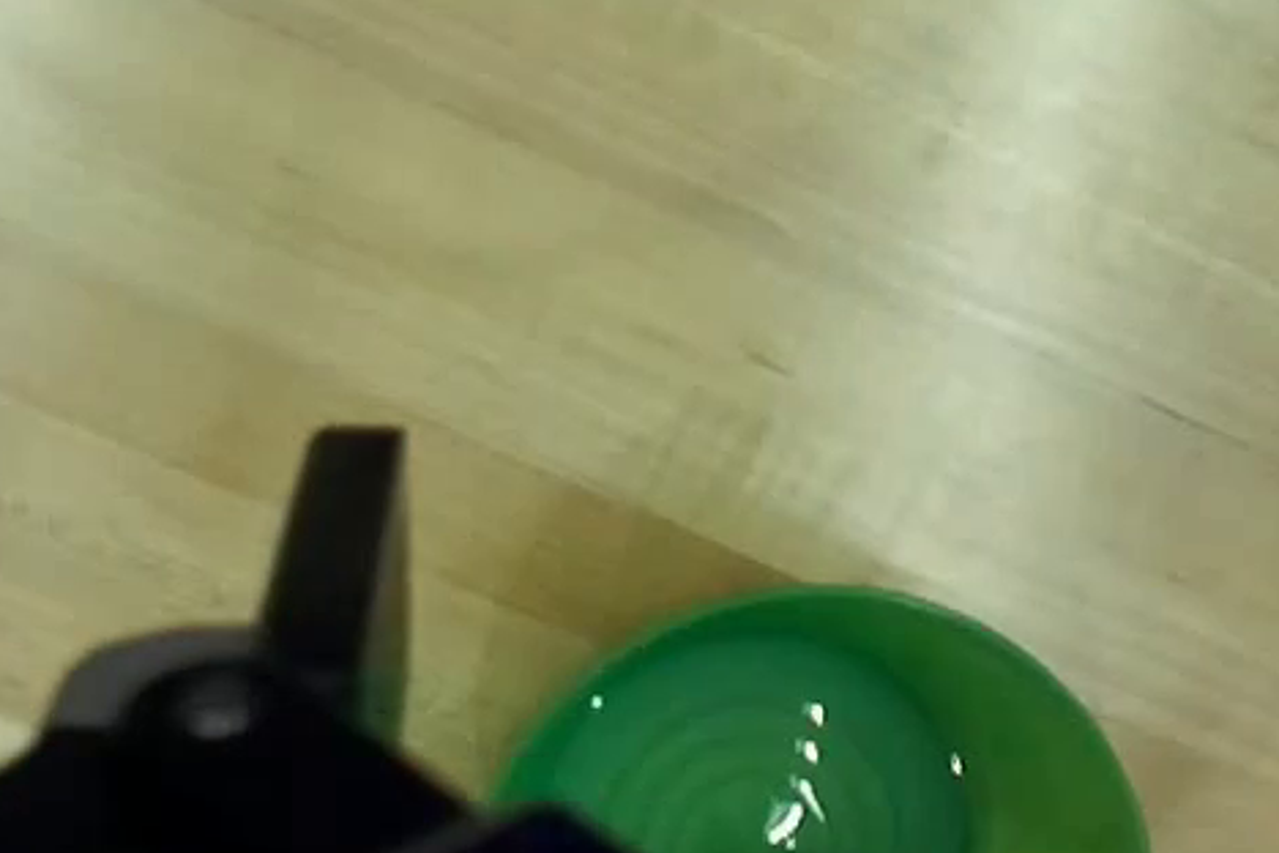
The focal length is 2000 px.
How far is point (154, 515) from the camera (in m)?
0.358
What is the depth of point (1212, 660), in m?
0.386
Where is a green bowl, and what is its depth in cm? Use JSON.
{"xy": [1050, 766], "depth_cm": 37.1}
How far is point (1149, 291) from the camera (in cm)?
37.9
